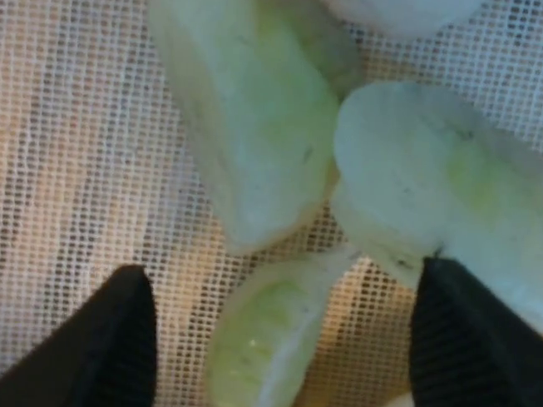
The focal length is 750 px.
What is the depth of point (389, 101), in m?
0.12
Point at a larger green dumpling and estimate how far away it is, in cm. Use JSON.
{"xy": [485, 205], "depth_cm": 12.2}
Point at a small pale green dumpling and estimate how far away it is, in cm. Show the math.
Pixel: (254, 341)
Opposite edges: (223, 307), (316, 347)
Size in pixels = sqrt((316 - 223)^2 + (347 - 307)^2) = 101 px
Actual size: about 2.0 cm
Depth = focal length * actual size / size in pixels = 750 * 2.0 / 101 = 14.9 cm
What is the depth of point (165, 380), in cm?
16.2
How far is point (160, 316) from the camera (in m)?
0.16
